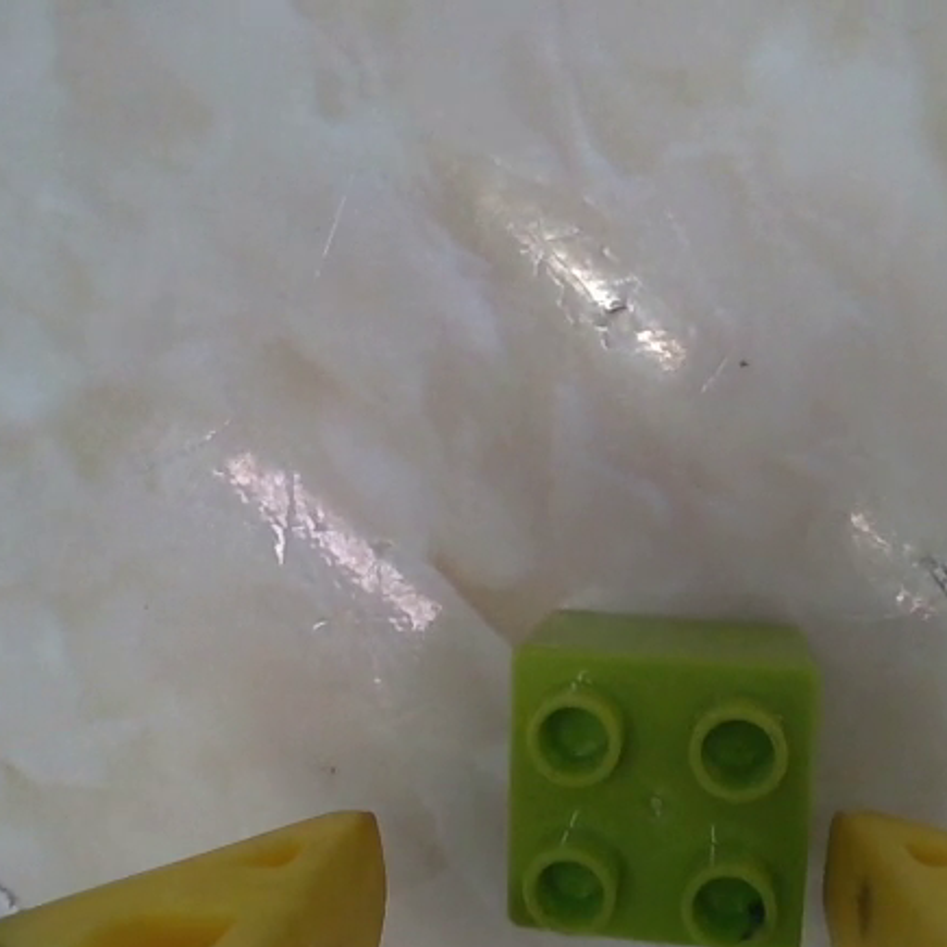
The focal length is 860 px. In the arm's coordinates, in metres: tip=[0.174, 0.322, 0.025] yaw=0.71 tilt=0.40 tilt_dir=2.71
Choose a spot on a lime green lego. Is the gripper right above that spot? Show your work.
Lime green lego: at (660, 784)
Going straight down, the gripper lands at: (604, 855)
Offset right in the image ≈ 0.007 m
Offset up in the image ≈ 0.010 m
Image right, in the arm's axes = (cos(yaw), sin(yaw)) = (cos(0.71), sin(0.71)) = (0.758, 0.652)
Image up, in the arm's axes = (-sin(yaw), cos(yaw)) = (-0.652, 0.758)
Move = offset right × image right + offset up × image up = 0.007 × (0.758, 0.652) + 0.010 × (-0.652, 0.758) = (-0.001, 0.012) m
Goal = tip + move = (0.174, 0.322) + (-0.001, 0.012) = (0.173, 0.334) m
Distance to move = √((-0.001)² + 0.012²) = 0.012 m
Lined up (within 0.02 m)? 0.012 < 0.02, so yes
